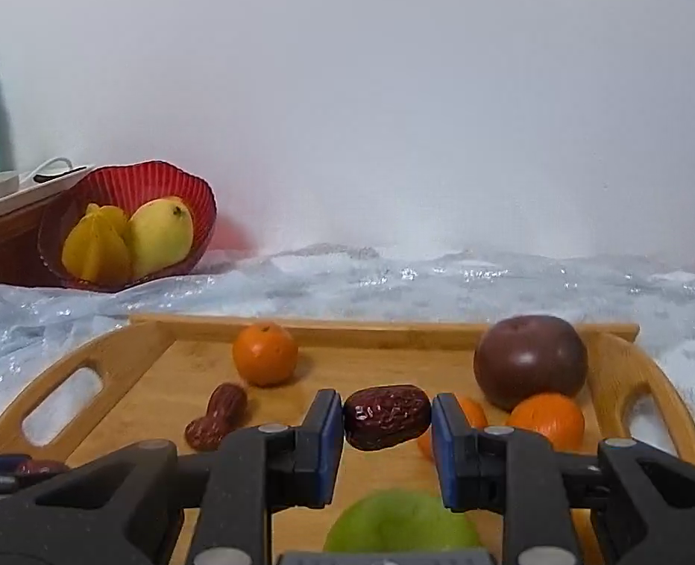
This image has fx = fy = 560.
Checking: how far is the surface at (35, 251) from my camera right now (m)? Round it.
0.60 meters

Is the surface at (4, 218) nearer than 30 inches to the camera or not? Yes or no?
yes

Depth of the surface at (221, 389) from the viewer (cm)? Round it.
32 centimeters

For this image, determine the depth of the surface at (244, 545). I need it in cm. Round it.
6 centimeters

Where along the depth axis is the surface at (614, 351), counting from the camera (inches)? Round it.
12 inches

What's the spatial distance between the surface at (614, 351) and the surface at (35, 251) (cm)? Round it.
62 centimeters

